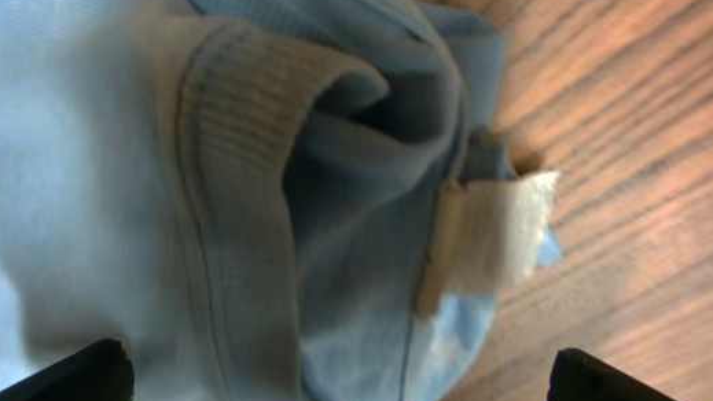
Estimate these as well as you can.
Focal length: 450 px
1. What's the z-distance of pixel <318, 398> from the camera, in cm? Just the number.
13.1
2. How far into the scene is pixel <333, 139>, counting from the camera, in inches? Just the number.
4.0
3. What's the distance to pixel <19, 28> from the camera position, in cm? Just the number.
9.9
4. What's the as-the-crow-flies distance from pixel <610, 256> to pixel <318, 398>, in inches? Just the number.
3.7
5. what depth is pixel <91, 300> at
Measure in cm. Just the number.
11.7
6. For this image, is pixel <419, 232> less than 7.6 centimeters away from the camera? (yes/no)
No.
